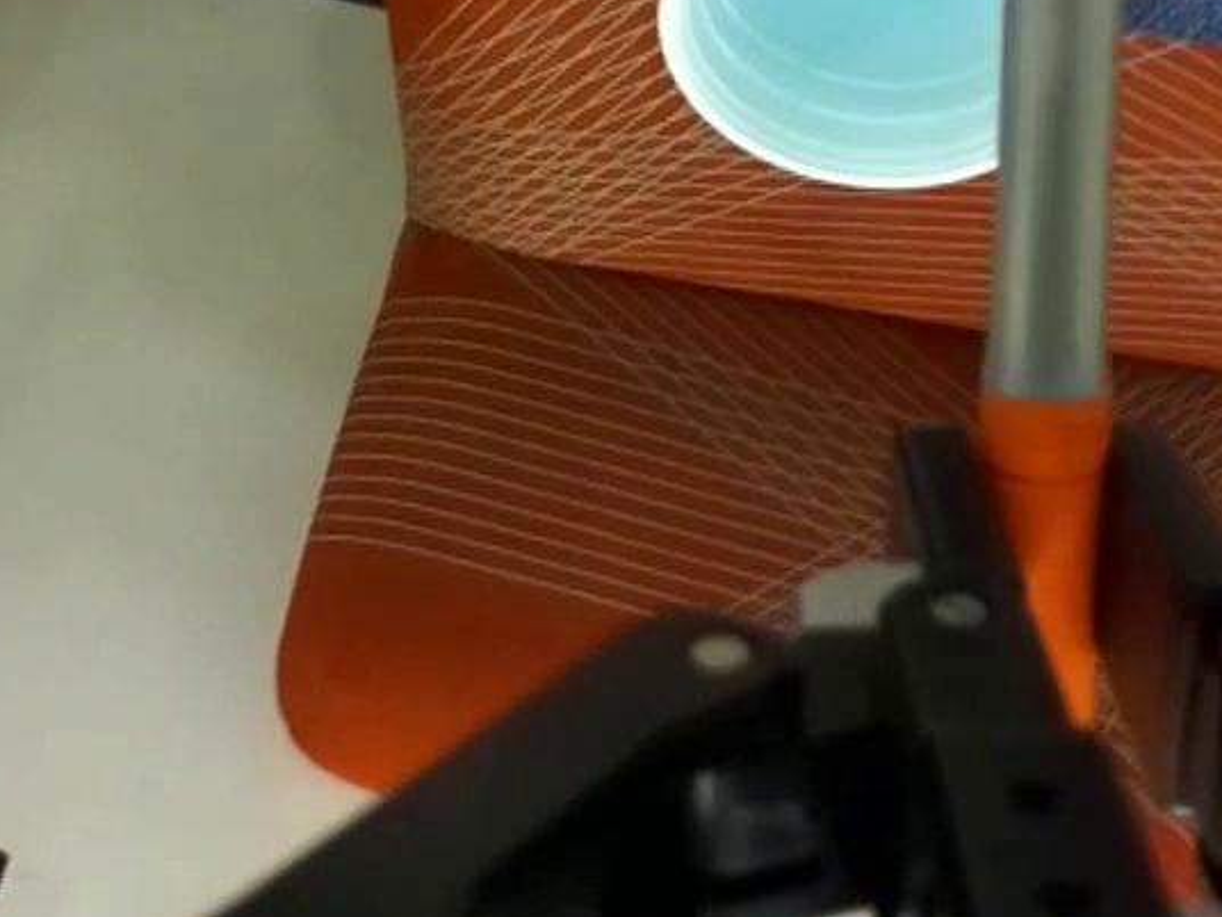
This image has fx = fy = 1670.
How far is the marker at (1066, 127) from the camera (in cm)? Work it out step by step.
Actual size ≈ 1.0 cm
Endpoints: (1002, 125), (1113, 130)
Size in the image = √((1113 − 1002)² + (130 − 125)²) = 111 px
Distance from the camera = focal length × actual size / size in the image = 1670 × 1.0 / 111 = 15.0 cm
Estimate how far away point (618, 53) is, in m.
0.93
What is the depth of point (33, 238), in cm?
125.3
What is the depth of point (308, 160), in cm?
132.5
